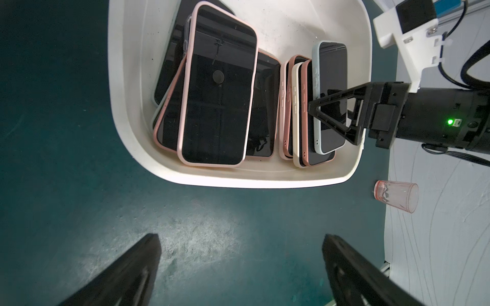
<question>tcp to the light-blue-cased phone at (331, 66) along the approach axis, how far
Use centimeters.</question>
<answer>Approximately 21.6 centimeters</answer>
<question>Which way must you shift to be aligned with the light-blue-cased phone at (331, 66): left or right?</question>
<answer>Right</answer>
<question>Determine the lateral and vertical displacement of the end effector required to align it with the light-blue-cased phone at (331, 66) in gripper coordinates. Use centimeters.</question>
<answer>Right by 13.2 centimeters; up by 7.5 centimeters</answer>
